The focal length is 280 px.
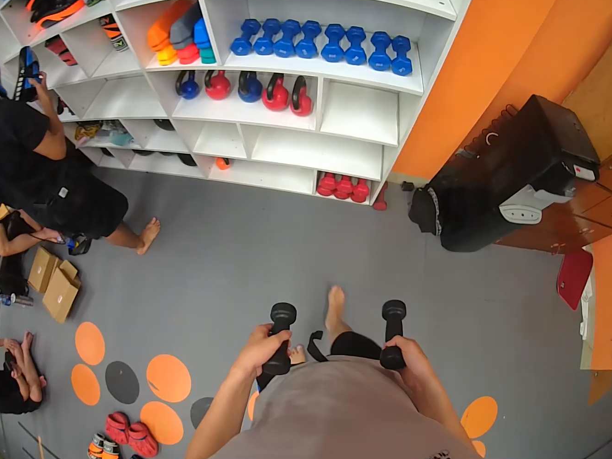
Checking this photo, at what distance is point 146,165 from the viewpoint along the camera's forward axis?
1.81m

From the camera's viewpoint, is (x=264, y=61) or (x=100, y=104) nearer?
(x=264, y=61)

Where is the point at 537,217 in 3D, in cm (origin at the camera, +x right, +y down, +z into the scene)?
(113.3, -5.7, 104.3)

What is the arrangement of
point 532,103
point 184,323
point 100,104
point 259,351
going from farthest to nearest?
point 184,323 > point 100,104 > point 532,103 > point 259,351

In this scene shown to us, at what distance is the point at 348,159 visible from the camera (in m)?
1.45

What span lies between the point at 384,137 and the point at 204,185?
46.54 inches

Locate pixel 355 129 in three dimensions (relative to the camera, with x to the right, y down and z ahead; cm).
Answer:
(20.6, -41.4, 111.6)

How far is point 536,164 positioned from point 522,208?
1.023 ft

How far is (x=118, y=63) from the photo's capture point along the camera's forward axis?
88.7cm

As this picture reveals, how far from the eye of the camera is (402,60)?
76.1 cm

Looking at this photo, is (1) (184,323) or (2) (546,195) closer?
(2) (546,195)

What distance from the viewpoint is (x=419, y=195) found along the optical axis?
171.0 centimetres

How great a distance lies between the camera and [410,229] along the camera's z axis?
5.573 ft

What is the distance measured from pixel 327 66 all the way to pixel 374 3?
32.5 centimetres

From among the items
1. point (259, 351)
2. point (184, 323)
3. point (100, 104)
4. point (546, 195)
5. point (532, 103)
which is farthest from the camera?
point (184, 323)

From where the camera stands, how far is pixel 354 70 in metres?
0.85

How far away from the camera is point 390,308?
1.854 ft

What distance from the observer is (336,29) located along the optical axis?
0.83 meters

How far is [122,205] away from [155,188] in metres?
0.65

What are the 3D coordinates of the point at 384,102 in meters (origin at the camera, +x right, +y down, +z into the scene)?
(0.359, -0.583, 1.173)

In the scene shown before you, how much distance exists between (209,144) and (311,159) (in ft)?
1.85

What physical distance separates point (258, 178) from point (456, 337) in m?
1.87

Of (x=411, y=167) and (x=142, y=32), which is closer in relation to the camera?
(x=142, y=32)
